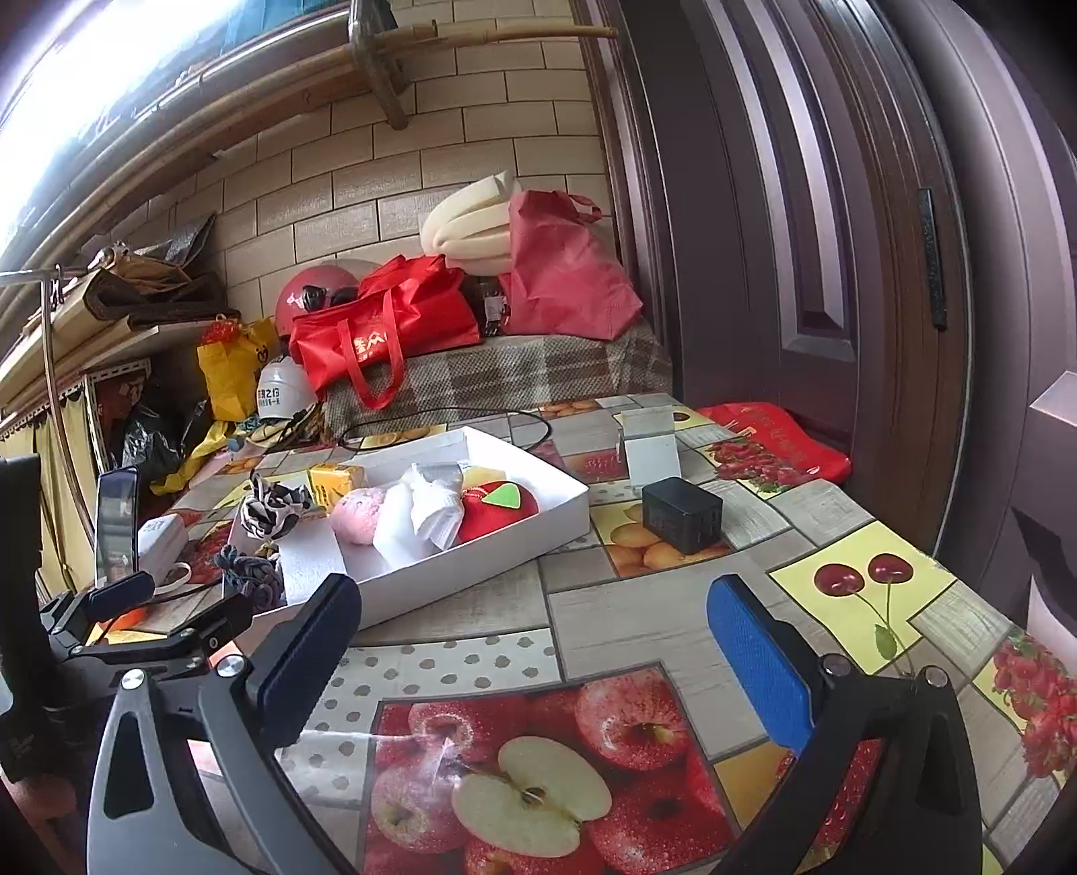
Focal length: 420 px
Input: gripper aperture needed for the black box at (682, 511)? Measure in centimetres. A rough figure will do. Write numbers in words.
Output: five centimetres
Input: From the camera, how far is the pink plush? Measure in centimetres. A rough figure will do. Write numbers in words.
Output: thirty-four centimetres
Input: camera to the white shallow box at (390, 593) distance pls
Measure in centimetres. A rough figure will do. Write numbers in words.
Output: twenty-six centimetres
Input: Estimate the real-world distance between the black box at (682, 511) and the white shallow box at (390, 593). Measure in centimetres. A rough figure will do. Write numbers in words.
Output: twenty-two centimetres
